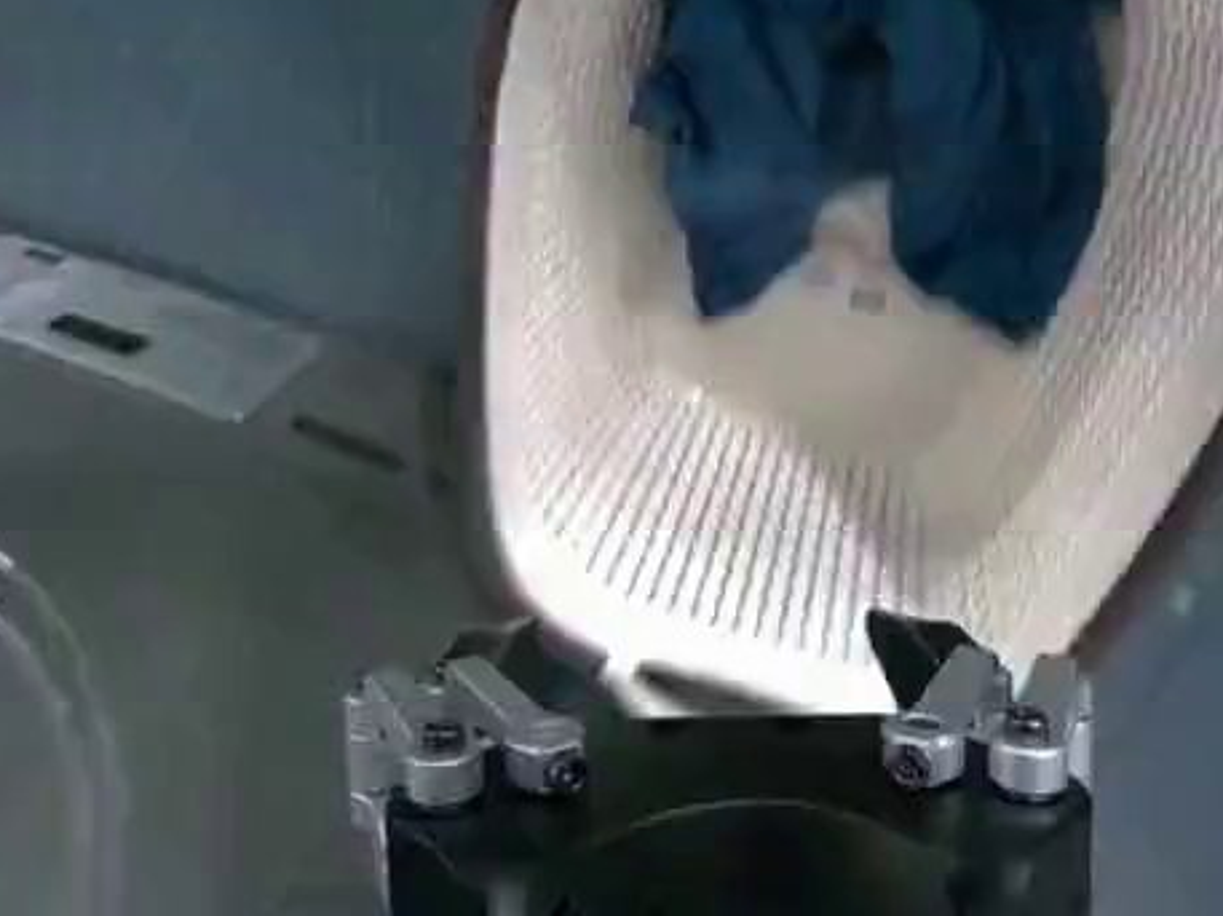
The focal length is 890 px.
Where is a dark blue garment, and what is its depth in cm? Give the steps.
Location: (876, 52)
Edges: (635, 105), (1105, 140)
Apparent size = √((1105 − 635)² + (140 − 105)²) = 471 px
Physical size ≈ 21.4 cm
Depth = focal length × physical size ÷ apparent size = 890 × 21.4 ÷ 471 = 40.4 cm
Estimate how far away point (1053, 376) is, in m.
0.453
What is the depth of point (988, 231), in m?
0.447
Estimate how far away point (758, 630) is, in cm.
46.8
